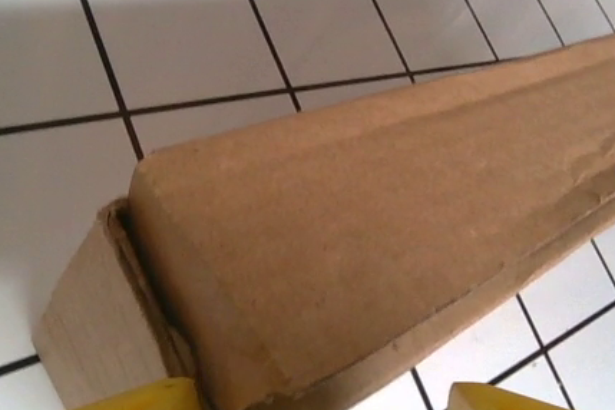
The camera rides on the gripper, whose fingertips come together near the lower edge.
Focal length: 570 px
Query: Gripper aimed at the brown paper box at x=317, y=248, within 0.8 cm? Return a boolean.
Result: False
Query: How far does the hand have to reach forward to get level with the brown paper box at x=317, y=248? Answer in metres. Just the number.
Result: 0.020
